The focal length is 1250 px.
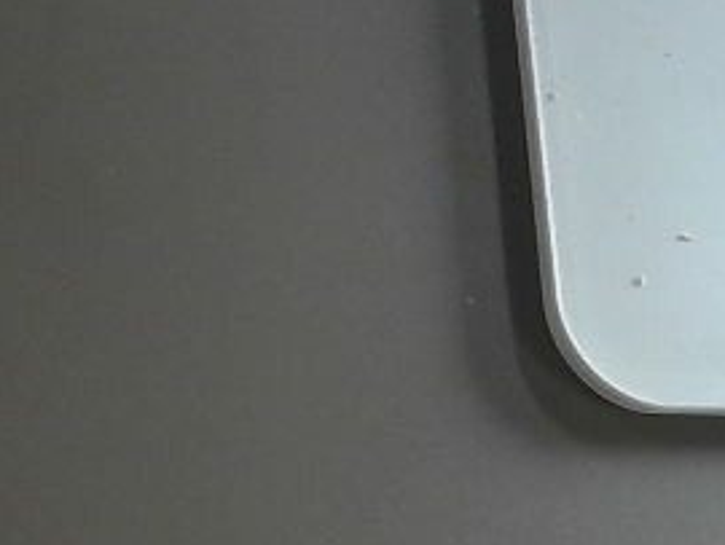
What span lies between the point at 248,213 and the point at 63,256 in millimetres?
52

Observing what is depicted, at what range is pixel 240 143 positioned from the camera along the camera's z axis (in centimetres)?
35.8

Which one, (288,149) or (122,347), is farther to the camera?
(288,149)

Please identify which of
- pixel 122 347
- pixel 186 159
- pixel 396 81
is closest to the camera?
pixel 122 347

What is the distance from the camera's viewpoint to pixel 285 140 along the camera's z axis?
0.363 m

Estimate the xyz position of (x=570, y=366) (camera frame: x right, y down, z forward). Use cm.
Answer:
(6.0, 2.7, 35.7)

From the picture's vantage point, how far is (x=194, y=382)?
1.069 ft

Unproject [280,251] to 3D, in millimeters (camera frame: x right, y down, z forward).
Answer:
(-22, -6, 349)

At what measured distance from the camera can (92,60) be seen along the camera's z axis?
0.353 metres

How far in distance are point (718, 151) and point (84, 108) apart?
206 mm

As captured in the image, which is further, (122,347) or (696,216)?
(696,216)

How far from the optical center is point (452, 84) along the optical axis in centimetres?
39.1

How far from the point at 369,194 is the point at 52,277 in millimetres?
93

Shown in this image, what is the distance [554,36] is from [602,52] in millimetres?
18

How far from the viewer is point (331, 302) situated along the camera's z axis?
0.348 metres

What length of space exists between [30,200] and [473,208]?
0.413 feet

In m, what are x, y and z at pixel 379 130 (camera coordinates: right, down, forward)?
(0.005, -0.042, 0.376)

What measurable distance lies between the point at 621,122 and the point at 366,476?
153 millimetres

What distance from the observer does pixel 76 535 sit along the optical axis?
11.85 inches

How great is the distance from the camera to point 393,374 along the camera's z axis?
345mm

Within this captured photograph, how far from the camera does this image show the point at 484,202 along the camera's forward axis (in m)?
0.378

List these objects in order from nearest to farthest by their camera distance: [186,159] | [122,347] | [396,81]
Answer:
[122,347] < [186,159] < [396,81]
